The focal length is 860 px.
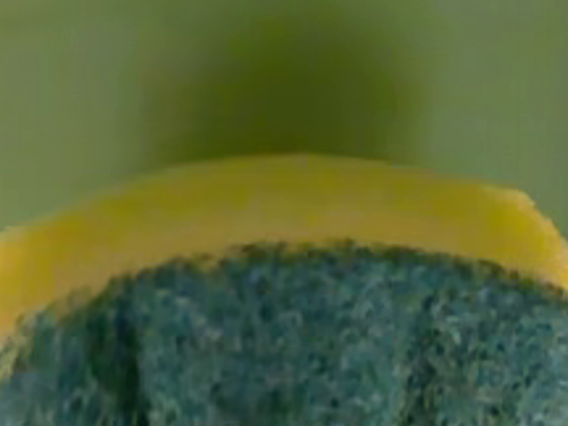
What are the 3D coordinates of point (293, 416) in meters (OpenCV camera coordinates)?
(0.001, 0.018, 0.073)

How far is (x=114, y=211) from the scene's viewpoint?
84 millimetres

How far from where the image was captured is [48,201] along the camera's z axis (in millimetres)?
110

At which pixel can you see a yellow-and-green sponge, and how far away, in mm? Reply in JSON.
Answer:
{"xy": [269, 398], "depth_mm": 73}

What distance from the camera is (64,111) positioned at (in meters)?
0.107

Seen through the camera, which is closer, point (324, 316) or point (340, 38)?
point (324, 316)

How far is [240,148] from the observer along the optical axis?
0.108m

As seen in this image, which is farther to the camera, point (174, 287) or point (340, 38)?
point (340, 38)

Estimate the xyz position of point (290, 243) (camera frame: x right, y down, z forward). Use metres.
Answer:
(0.001, 0.003, 0.072)

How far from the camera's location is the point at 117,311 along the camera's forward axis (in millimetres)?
73

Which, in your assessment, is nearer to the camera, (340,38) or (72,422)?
(72,422)

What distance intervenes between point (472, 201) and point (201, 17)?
0.042 metres

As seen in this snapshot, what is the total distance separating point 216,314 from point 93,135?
4.4cm

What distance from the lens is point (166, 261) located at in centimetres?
7.3

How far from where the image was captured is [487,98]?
10.6 cm

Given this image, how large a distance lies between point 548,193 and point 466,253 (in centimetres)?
3.8

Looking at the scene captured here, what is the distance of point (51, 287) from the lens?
77 mm

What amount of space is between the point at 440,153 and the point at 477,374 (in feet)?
0.123
